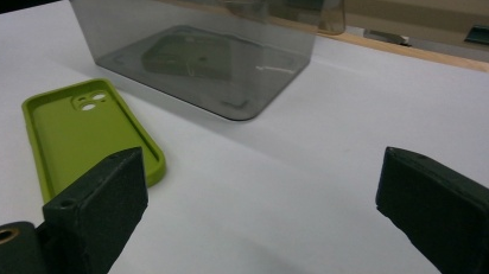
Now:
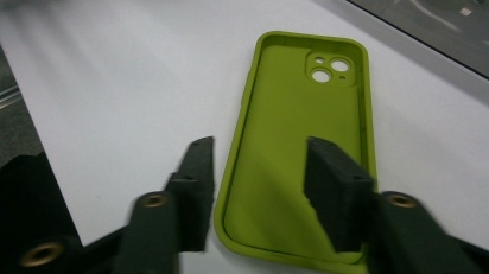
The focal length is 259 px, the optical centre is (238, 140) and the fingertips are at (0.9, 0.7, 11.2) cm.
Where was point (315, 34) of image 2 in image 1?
[68, 85]
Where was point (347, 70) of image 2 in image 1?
[104, 96]
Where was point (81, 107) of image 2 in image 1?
out of view
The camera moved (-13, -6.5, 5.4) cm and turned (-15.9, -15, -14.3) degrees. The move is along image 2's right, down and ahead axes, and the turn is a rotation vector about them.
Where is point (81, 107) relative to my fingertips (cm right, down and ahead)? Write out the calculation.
In image 1: out of view, so can't triangulate
Depth by eye ≈ 17.4 cm
Right of the camera = (x - centre x) · depth / focal length = (81 - 238) · 17.4 / 259 = -10.5 cm
Down from the camera = (y - centre y) · depth / focal length = (107 - 140) · 17.4 / 259 = -2.2 cm
Offset = (right, down, depth) - fingertips = (-10.5, -2.2, 17.4) - (0.9, 0.7, 11.2) = (-11.4, -2.9, 6.2) cm
Would closing now pinch that exact spot? no
